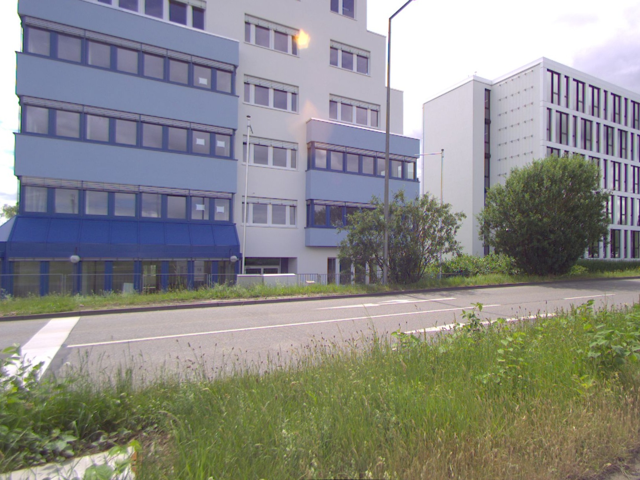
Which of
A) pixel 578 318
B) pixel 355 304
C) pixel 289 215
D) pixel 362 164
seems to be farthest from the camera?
pixel 362 164

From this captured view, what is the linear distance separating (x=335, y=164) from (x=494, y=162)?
1863cm

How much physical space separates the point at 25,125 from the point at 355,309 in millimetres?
19231

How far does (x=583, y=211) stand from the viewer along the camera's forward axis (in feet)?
59.9

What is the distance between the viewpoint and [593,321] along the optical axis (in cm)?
394

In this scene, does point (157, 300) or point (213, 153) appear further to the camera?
point (213, 153)

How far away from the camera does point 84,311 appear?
9.24 metres

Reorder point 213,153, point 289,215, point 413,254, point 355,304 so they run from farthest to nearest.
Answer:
point 289,215 > point 213,153 > point 413,254 > point 355,304

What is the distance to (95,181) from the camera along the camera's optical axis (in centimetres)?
2080

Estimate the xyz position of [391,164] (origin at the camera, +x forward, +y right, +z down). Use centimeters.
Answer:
(3000, 553, -557)

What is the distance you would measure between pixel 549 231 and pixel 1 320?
1906 cm

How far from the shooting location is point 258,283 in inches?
494

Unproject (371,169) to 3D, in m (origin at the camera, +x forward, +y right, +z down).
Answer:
(28.08, 3.75, -4.90)

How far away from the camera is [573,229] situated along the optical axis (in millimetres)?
18124

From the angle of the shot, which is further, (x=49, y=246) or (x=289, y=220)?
(x=289, y=220)

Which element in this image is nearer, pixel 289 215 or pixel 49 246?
pixel 49 246

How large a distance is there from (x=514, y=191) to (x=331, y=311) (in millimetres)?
12657

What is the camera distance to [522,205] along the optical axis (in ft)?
56.6

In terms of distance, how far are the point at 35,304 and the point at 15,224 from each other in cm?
1200

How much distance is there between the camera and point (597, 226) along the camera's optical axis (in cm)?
1863

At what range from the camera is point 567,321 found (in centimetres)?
462

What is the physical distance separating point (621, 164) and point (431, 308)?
4580 centimetres

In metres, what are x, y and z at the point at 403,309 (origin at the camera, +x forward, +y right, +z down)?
(9.19, 1.98, 1.59)
